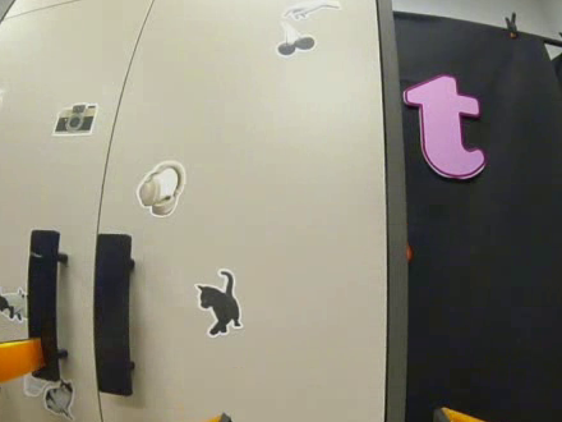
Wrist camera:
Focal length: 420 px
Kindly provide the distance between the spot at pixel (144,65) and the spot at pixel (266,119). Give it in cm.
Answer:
Best guess: 15.1 centimeters.
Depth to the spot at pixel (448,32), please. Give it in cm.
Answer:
97.3 centimeters.
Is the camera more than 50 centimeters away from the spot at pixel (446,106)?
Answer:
yes
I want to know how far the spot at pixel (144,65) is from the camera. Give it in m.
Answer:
Estimated at 0.377 meters.
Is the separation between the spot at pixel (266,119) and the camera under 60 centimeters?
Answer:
yes
